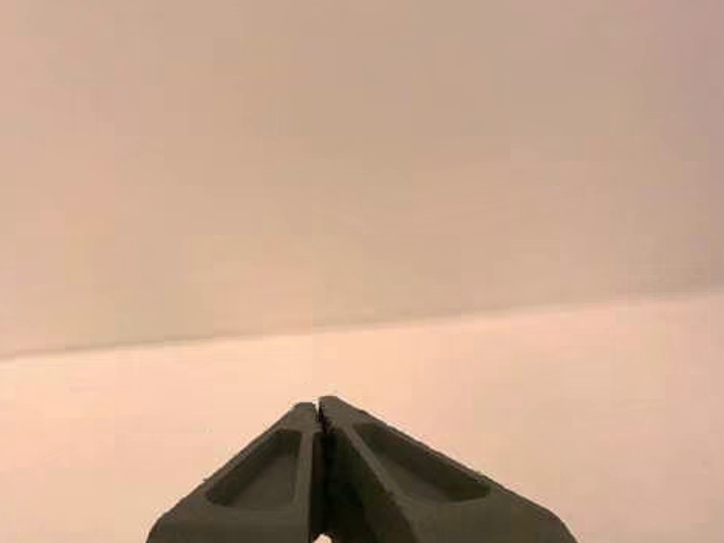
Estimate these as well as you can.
From the viewpoint of this photo, the point at (486, 390) is 63.5 centimetres away.
From the look of it, the point at (8, 177) is 54.7 centimetres from the camera.
Along the viewing axis, the point at (594, 279) lies beyond the point at (591, 105) by 11.1 centimetres.
The distance from the camera to the point at (622, 249) comes out to 72.5 centimetres.
Looking through the camera, the point at (365, 245) is about 65.7 centimetres away.
The point at (486, 390) and the point at (365, 245) are 17.7 centimetres apart.
